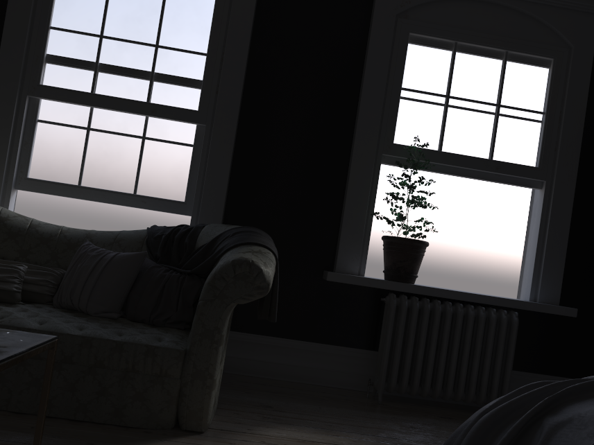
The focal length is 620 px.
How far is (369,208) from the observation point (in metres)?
4.89

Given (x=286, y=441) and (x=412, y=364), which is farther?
(x=412, y=364)

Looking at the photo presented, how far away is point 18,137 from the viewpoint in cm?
474

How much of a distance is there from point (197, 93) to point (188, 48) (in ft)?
1.20

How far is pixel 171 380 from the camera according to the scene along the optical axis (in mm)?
3210

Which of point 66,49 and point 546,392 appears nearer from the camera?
point 546,392

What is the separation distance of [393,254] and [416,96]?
4.28 feet

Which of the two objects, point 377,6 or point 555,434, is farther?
point 377,6

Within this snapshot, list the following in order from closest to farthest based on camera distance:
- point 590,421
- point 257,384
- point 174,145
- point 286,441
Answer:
point 590,421, point 286,441, point 257,384, point 174,145

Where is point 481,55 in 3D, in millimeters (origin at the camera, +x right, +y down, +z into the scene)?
(1501, -1358, 5021)

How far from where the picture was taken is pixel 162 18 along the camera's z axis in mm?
4870

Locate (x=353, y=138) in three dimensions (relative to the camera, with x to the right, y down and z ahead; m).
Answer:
(0.46, -0.68, 4.97)

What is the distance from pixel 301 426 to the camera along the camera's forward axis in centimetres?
360

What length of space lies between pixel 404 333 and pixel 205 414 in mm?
2053

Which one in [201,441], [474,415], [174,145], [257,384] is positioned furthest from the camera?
[174,145]

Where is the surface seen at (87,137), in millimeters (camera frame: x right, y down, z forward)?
(-1628, -660, 4848)

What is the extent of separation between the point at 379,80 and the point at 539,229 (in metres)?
1.77

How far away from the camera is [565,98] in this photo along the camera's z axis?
5008 mm

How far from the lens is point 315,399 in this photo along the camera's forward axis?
4.35 metres

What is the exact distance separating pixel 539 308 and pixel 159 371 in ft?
9.92

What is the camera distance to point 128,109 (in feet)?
15.8

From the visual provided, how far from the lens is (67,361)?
3.19 m

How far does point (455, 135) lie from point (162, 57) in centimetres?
241
